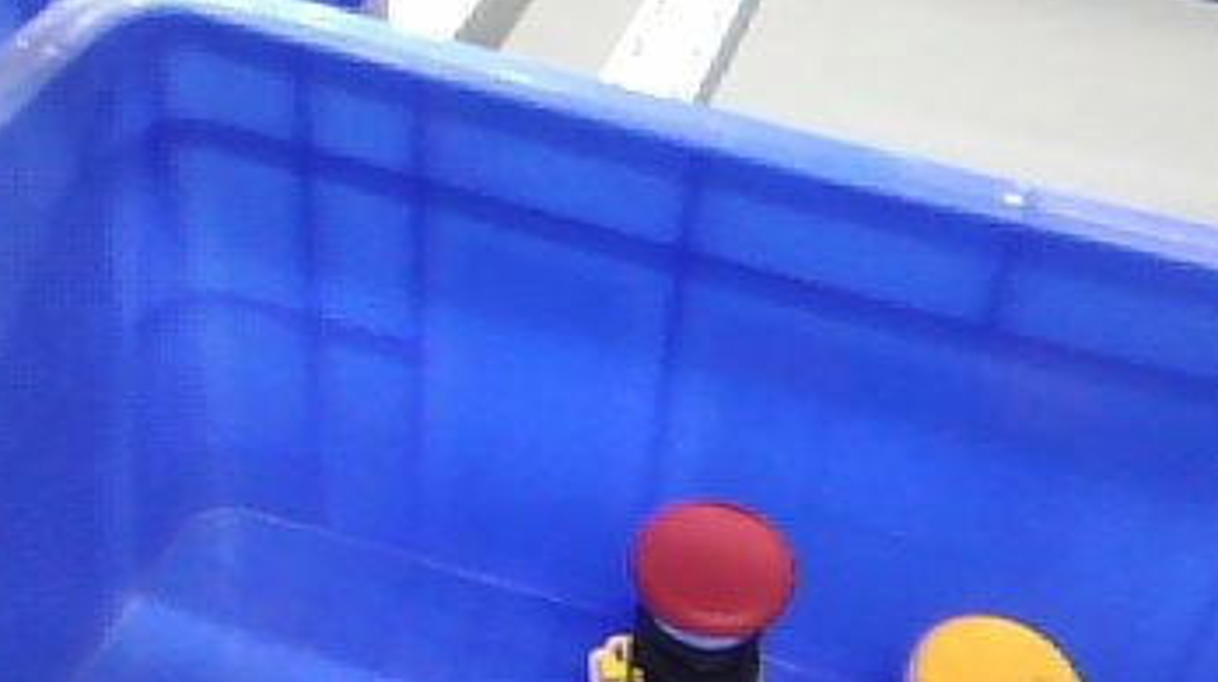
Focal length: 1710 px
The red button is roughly 37 mm across.
